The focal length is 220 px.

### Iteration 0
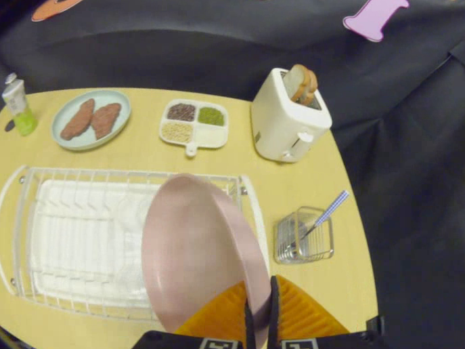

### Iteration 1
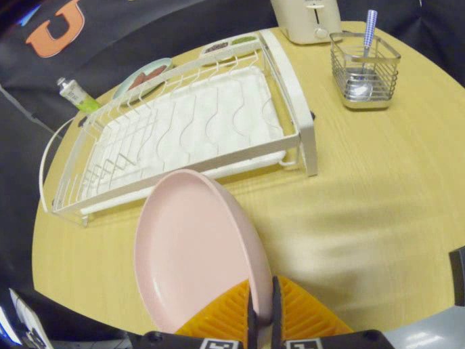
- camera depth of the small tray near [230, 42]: 50 cm

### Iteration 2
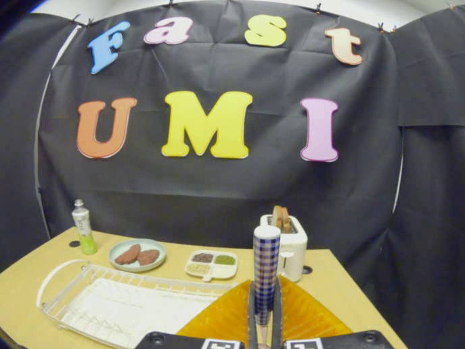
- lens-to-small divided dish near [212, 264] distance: 61 cm
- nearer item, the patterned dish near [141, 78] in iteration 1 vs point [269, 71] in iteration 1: Point [269, 71] in iteration 1

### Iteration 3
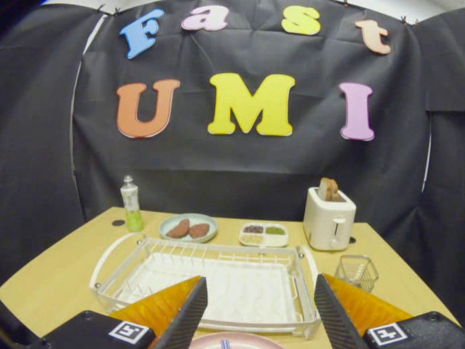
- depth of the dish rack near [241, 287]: 42 cm
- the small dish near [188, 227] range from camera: 71 cm
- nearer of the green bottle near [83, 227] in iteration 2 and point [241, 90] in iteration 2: The green bottle near [83, 227] in iteration 2
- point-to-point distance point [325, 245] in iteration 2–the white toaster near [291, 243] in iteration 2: 45 cm
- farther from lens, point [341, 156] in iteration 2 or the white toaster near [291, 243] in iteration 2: Point [341, 156] in iteration 2
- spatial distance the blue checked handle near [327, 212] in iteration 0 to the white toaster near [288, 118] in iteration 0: 22 cm
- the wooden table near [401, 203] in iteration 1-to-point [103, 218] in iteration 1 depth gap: 16 cm
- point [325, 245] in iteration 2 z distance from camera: 85 cm
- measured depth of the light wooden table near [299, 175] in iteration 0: 54 cm
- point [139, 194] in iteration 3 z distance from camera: 93 cm
